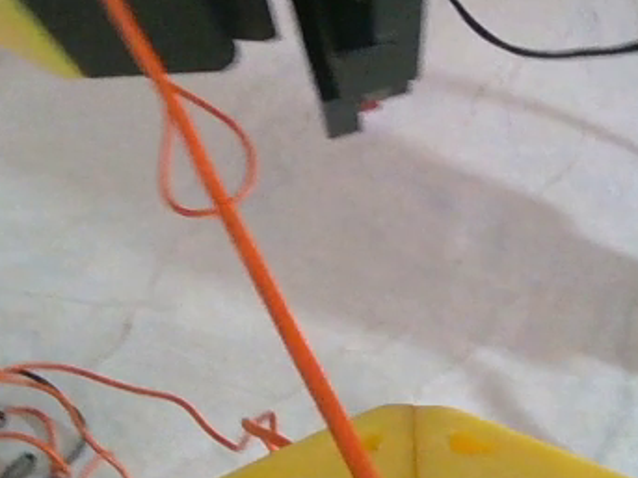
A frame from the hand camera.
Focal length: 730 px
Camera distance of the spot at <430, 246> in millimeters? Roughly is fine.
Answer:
361
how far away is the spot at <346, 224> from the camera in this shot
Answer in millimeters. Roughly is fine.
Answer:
353
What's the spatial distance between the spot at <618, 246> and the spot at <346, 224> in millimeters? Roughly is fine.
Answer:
159
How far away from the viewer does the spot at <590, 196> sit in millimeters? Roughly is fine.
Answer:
404
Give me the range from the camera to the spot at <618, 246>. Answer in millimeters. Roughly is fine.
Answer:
393
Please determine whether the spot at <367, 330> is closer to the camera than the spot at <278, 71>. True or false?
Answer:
true
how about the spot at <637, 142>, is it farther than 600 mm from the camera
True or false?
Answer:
false
